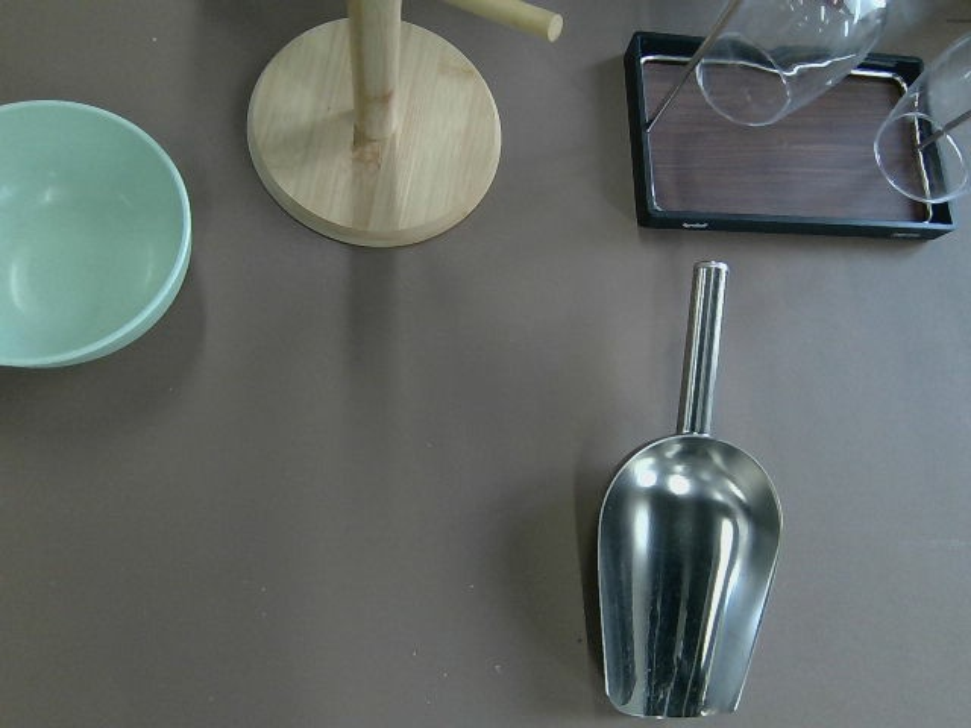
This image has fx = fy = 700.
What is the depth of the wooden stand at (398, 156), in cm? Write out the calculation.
Physical size ~ 14.7 cm
Endpoints: (288, 46), (460, 218)
Apparent size = sqrt((460 - 288)**2 + (218 - 46)**2) = 243 px
Distance from the camera = focal length * physical size / apparent size = 700 * 14.7 / 243 = 42.3 cm
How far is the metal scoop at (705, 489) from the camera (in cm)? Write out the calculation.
Physical size ~ 8.4 cm
Endpoints: (609, 489), (773, 489)
Apparent size = 773 - 609 = 164 px
Distance from the camera = focal length * physical size / apparent size = 700 * 8.4 / 164 = 35.9 cm
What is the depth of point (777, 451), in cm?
41.4
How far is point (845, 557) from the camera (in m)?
0.404
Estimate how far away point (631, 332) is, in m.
0.419
